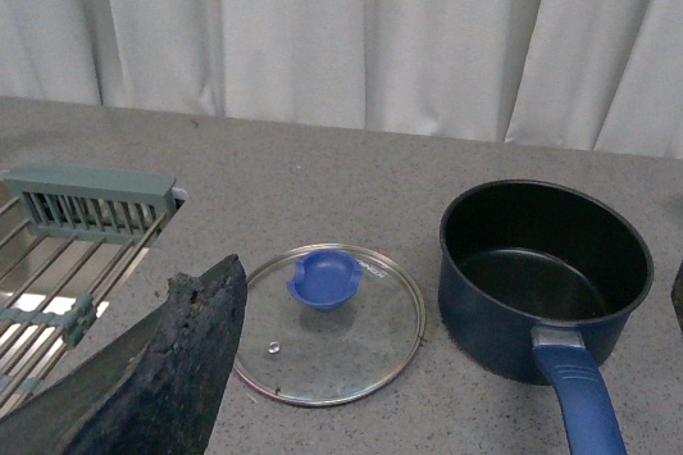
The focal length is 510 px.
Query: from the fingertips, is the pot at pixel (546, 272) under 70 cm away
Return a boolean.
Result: True
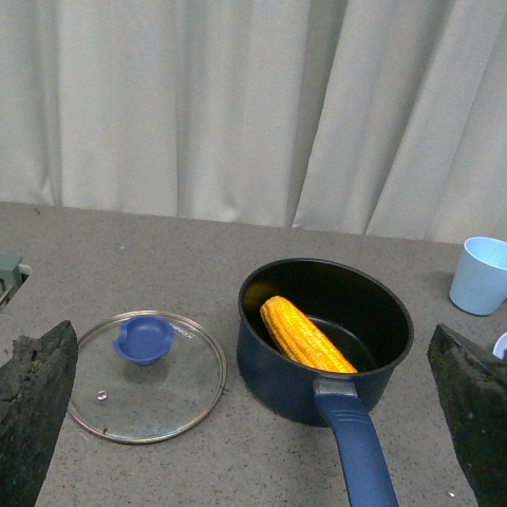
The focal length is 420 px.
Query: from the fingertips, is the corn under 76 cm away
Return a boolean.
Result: True
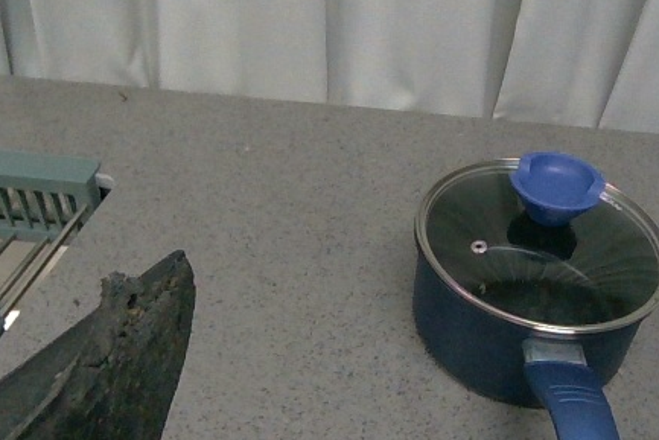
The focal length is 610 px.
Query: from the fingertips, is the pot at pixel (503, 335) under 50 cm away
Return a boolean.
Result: True
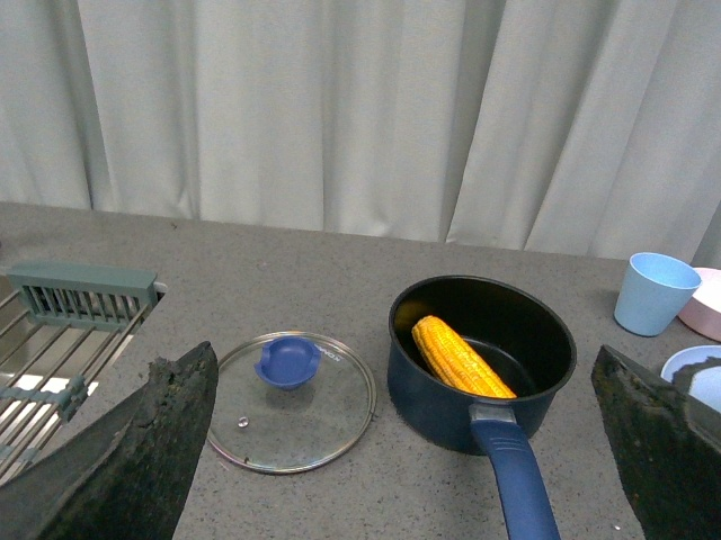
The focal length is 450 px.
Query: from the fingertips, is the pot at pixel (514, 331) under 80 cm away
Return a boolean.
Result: True
